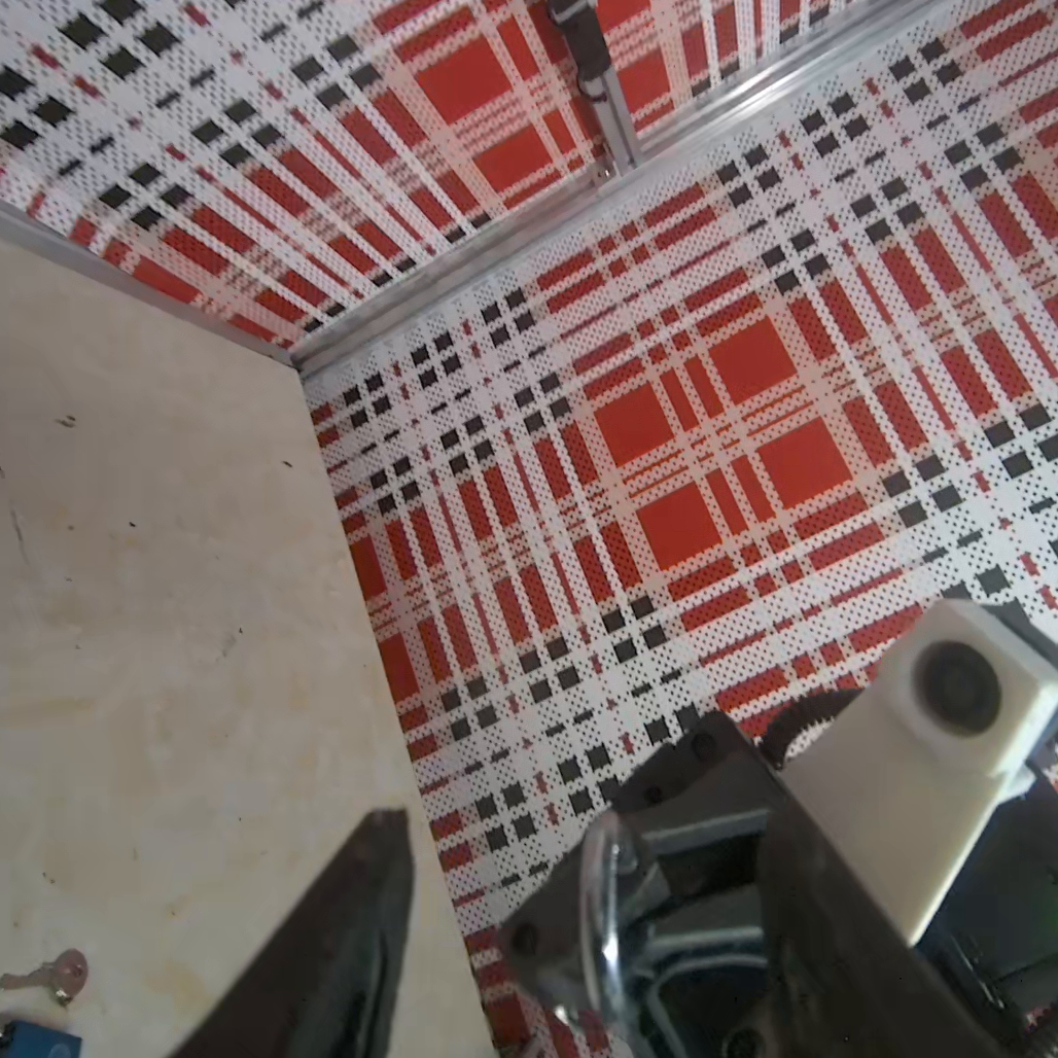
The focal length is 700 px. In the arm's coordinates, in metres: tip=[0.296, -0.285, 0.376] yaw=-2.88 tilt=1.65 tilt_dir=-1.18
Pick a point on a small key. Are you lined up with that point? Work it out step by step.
Small key: pixel (53, 976)
Going straight down, the gripper lands: left of the picture
Offset right in the picture ≈ 0.099 m
Offset up in the picture ≈ 0.184 m
Picture right, in the arm's axes = (cos(yaw), sin(yaw)) = (cos(-2.88), sin(-2.88)) = (-0.966, -0.259)
Picture up, in the arm's axes = (-sin(yaw), cos(yaw)) = (0.259, -0.966)
Move = offset right · picture right + offset up · picture up = 0.099 · (-0.966, -0.259) + 0.184 · (0.259, -0.966) = (-0.048, -0.203) m
Goal = tip + move = (0.296, -0.285) + (-0.048, -0.203) = (0.248, -0.488) m
Distance to move = √((-0.048)² + (-0.203)²) = 0.209 m
Lined up (within 0.02 m)? 0.209 ≥ 0.02, so no
